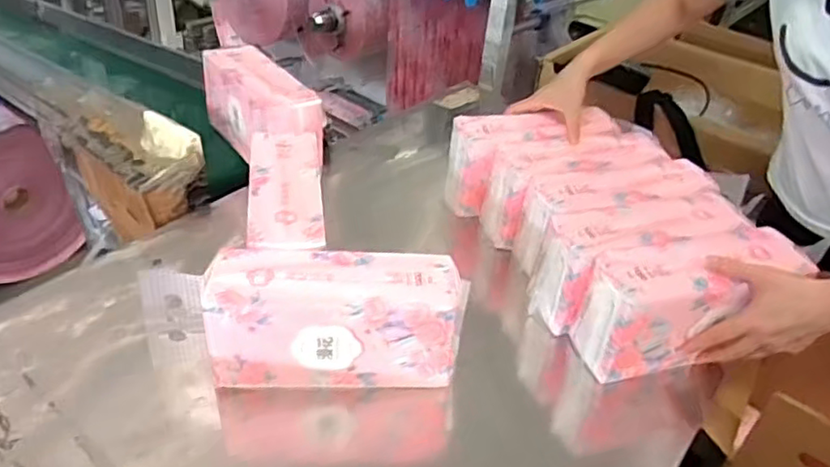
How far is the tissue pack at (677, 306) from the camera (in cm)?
74.7
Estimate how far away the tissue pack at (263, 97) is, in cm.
97.9
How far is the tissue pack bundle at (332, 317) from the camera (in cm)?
69.3
